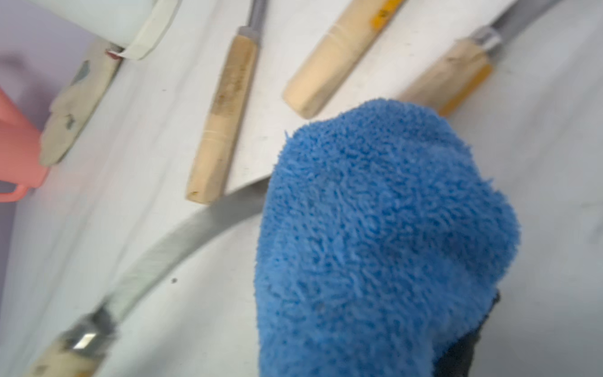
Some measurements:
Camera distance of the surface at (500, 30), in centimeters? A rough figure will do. It's 13 cm away.
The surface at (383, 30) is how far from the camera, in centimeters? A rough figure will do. 18 cm from the camera.
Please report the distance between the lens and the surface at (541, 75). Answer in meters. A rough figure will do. The depth is 0.12 m.
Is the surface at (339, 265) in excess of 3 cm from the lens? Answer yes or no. Yes.
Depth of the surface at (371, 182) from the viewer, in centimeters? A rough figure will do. 7 cm, roughly.
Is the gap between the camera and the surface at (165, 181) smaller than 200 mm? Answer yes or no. No.
